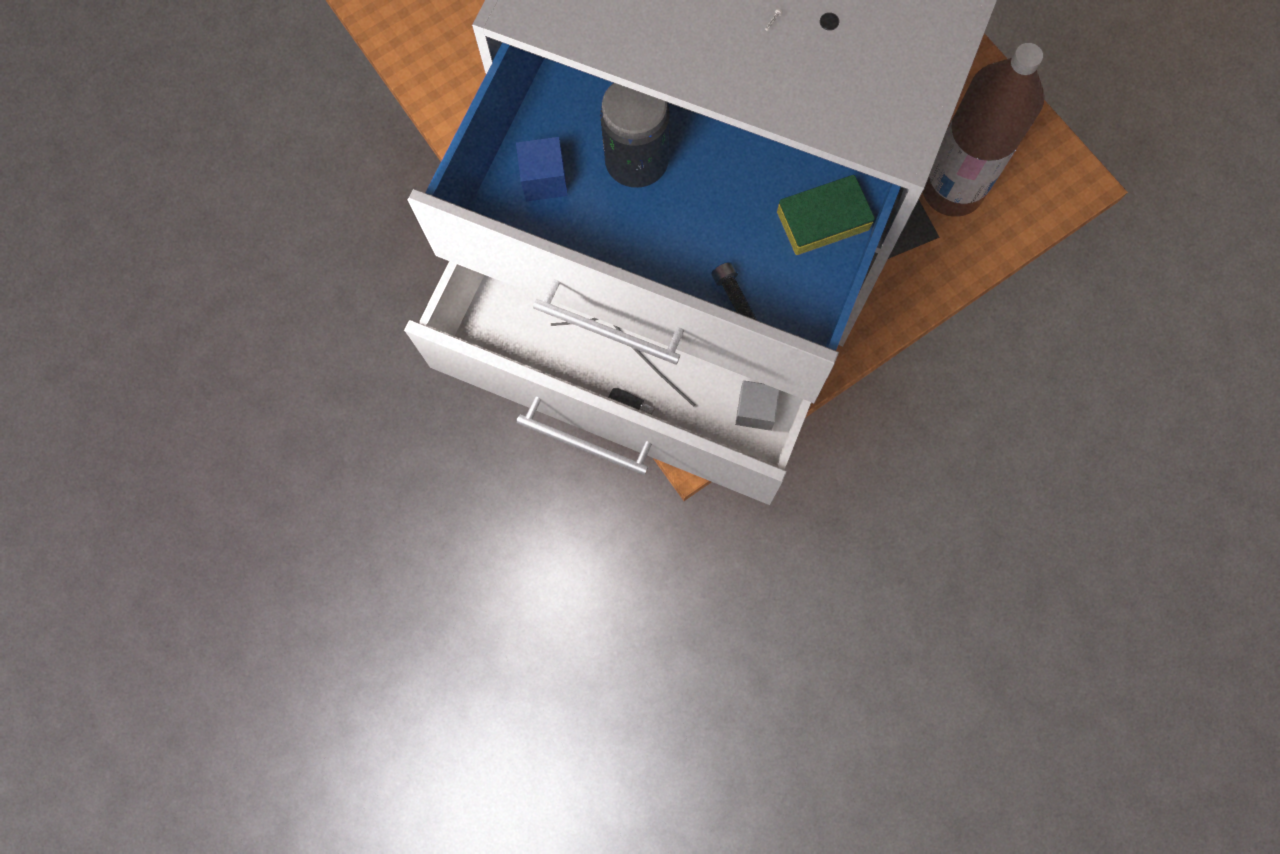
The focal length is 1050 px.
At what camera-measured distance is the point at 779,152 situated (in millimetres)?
1147

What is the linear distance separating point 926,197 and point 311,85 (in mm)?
1504

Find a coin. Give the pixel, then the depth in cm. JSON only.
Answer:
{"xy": [829, 21], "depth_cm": 102.1}

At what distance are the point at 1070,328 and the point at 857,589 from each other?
0.708m

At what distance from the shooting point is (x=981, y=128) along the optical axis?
49.22 inches

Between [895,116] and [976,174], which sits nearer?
[895,116]

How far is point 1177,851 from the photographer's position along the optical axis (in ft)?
6.273

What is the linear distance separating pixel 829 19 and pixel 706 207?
22.4 cm

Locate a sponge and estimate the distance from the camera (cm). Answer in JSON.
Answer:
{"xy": [825, 214], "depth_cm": 109.7}

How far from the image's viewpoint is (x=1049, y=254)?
2.212 m

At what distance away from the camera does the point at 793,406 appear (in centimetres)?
122.5

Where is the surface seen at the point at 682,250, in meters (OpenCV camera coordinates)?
(0.045, -0.188, 1.120)

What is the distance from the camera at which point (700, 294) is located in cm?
110.6

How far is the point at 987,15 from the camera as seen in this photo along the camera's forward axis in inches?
40.21

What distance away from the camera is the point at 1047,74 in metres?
2.320

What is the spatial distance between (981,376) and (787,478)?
45.4cm

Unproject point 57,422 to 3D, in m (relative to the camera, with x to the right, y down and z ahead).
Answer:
(-1.194, -0.009, 2.158)
